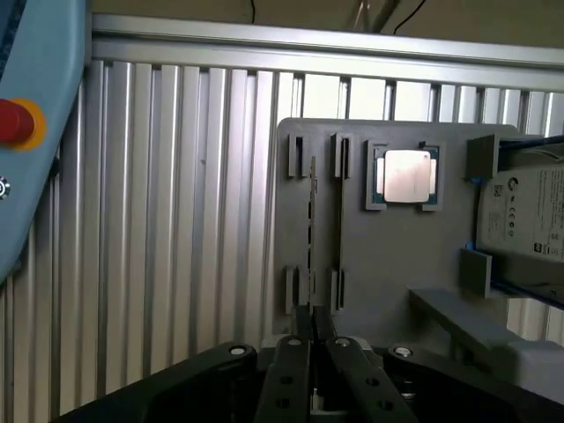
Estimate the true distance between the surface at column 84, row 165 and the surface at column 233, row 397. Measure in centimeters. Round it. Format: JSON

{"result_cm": 26}

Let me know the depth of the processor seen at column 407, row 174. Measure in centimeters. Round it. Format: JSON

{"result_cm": 28}

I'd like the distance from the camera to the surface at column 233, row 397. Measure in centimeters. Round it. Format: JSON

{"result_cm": 10}

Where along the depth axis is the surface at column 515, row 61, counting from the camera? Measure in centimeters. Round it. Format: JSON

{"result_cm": 30}

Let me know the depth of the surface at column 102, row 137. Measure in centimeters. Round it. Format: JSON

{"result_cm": 29}

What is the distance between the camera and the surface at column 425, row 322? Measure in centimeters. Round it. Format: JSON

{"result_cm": 30}

